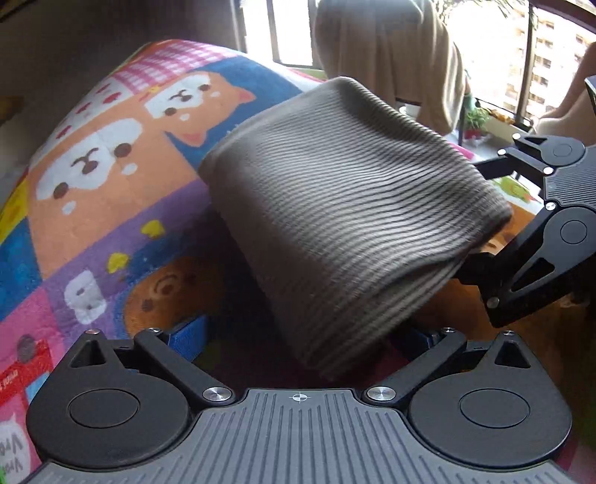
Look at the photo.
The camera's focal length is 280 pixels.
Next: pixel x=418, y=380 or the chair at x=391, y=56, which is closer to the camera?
pixel x=418, y=380

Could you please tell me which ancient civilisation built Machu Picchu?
Machu Picchu was built by the Inca civilisation.

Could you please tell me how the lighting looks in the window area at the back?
Very bright and overexposed

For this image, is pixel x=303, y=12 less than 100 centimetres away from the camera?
Nope.

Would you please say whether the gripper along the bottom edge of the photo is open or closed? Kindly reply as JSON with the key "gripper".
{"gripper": "open"}

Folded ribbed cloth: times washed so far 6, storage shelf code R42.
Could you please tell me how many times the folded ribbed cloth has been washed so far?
6 times

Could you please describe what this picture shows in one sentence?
A folded, ribbed grey-brown cloth is near black and grey robot grippers, above a colourful surface printed with cartoon animals, with bright windows behind.

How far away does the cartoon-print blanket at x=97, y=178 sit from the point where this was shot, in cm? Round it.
24

